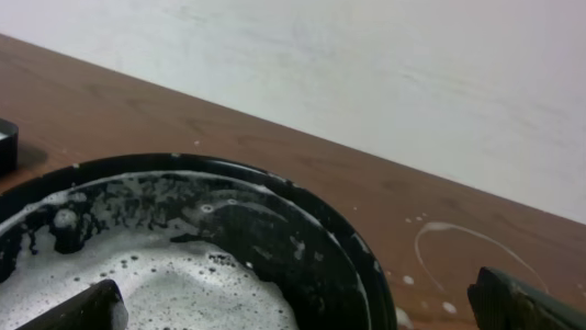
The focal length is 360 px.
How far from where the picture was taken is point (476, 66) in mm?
530

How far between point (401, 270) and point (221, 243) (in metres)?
0.191

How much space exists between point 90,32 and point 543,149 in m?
0.817

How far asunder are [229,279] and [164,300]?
0.189ft

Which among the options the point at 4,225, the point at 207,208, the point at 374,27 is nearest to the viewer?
the point at 4,225

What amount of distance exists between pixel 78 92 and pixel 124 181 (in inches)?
10.96

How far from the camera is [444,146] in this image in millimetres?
590

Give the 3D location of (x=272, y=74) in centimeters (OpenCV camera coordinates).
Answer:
(-3.5, -15.6, 61.3)

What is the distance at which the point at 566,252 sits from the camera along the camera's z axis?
487mm

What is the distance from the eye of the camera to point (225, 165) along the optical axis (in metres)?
0.444

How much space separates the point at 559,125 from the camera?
0.529 m

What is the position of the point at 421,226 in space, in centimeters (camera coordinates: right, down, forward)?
(16.7, 8.0, 46.2)

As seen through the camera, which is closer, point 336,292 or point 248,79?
point 336,292

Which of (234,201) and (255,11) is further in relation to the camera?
(255,11)

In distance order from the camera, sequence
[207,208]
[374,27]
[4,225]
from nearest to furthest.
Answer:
[4,225] < [207,208] < [374,27]

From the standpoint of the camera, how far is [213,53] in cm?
62.5

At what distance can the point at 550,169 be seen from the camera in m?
0.556

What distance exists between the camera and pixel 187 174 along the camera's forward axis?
0.427m

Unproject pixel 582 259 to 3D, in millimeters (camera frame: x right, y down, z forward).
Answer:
(392, 128, 482)

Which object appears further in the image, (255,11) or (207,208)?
(255,11)

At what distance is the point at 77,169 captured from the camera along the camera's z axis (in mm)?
370

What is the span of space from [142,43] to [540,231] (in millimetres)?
731

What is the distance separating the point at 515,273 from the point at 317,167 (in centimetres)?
28.5
